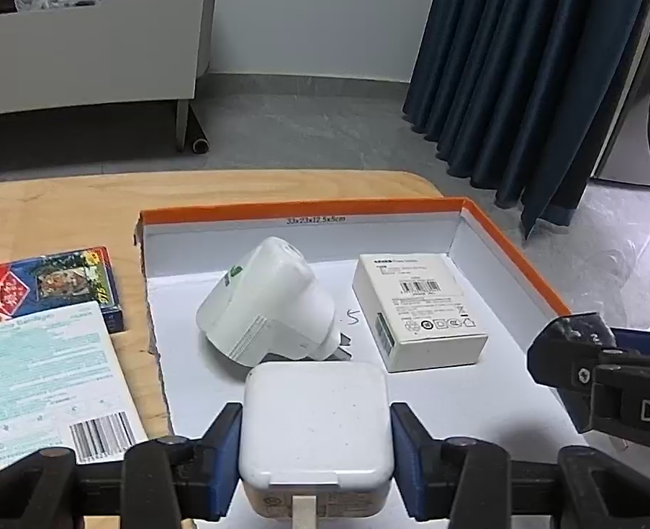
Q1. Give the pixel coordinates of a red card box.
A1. [46, 288]

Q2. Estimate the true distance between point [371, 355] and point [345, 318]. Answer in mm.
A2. Roughly 31 mm

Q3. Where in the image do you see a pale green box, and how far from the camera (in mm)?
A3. [53, 378], 219 mm

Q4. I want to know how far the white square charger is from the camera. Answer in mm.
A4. Roughly 130 mm

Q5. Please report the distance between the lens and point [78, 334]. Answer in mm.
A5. Roughly 243 mm

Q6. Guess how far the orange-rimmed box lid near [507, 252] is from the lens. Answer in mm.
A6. Roughly 350 mm

